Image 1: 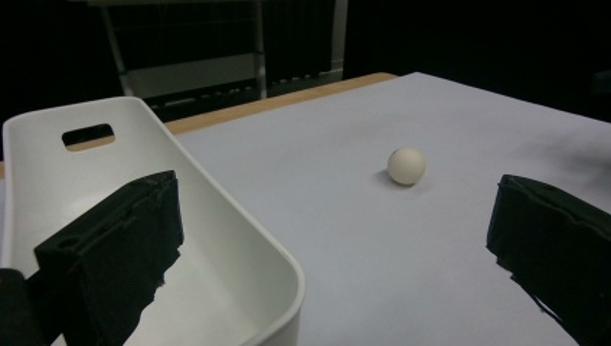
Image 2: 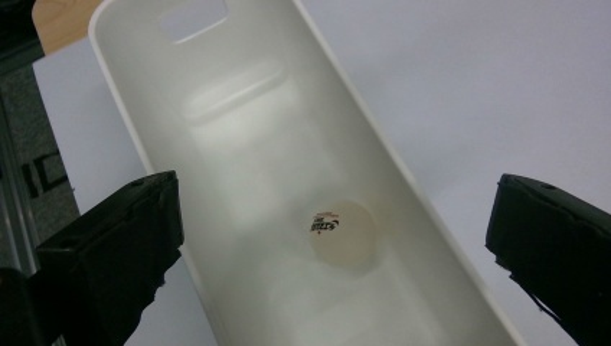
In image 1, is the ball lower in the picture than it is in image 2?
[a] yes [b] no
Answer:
b
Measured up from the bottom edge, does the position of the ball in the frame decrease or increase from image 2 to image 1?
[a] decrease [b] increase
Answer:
b
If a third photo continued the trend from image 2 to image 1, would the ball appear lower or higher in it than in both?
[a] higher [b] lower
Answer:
a
